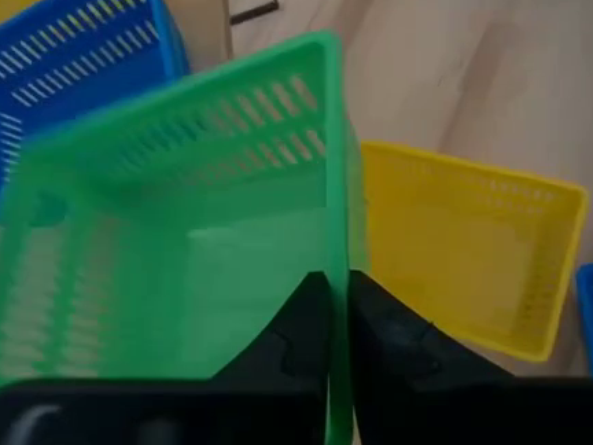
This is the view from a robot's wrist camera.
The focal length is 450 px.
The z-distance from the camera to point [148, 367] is 19 cm.
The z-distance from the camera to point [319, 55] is 14 cm.
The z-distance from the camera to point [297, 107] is 16 cm.
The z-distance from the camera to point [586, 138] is 34 cm.
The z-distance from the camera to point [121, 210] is 22 cm.
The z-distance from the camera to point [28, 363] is 18 cm.
